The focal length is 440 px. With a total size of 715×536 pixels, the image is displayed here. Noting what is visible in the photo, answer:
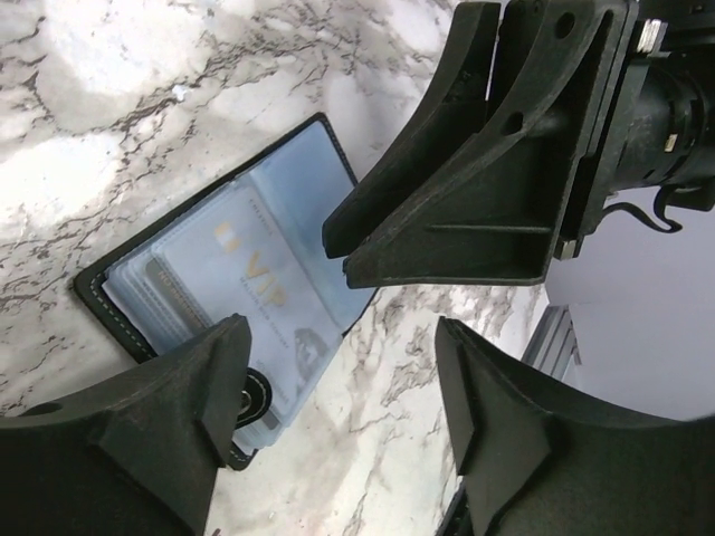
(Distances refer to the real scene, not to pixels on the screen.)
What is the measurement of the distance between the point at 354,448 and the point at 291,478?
0.156 feet

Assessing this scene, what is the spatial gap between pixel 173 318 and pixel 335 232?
0.077 m

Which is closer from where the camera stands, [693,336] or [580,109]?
[580,109]

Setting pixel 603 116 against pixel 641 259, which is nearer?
pixel 603 116

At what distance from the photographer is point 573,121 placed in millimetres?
150

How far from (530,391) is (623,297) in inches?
20.74

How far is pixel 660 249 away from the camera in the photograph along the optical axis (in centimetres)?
47.9

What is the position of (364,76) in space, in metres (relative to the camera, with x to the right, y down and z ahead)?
(0.002, -0.129, 0.285)

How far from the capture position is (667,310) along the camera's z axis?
19.84 inches

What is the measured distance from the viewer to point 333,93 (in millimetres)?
259

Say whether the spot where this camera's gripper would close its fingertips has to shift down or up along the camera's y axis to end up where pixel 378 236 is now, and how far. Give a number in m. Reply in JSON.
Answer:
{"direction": "up", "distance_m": 0.033}

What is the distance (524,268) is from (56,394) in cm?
17.6

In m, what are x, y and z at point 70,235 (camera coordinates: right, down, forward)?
(-0.099, -0.013, 0.147)

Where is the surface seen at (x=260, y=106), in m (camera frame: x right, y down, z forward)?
(-0.050, -0.082, 0.216)

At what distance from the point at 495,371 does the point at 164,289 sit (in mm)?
114

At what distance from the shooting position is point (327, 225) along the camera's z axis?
7.65 inches

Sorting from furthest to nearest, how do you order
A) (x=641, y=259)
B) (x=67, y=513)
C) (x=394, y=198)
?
1. (x=641, y=259)
2. (x=394, y=198)
3. (x=67, y=513)

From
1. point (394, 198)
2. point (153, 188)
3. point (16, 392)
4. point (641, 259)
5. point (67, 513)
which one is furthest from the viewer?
point (641, 259)

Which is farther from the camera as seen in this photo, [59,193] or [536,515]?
[59,193]

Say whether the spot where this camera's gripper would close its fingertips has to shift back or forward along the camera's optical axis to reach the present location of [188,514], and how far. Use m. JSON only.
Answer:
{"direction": "back", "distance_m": 0.054}

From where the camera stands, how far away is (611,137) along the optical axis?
157 mm

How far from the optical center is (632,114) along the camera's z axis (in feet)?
0.512

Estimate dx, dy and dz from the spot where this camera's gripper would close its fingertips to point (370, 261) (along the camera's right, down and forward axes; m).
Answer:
(0.010, -0.023, 0.016)

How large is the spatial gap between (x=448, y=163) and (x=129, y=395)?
0.418 ft

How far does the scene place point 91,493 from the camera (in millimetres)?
63

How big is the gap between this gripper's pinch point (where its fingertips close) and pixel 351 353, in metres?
0.107

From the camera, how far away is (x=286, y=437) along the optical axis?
21.1cm
